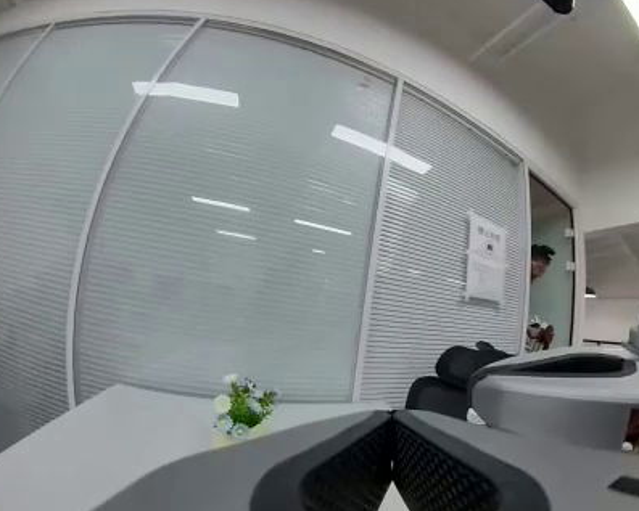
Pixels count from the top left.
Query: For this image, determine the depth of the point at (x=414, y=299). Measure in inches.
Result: about 38.7in
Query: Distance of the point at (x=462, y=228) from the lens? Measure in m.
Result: about 1.102m
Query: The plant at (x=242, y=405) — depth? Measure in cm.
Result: about 45.8cm
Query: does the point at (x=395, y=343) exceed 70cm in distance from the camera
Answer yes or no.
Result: yes
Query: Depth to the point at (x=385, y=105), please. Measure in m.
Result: about 1.140m
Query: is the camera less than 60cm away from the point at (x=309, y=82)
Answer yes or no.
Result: no
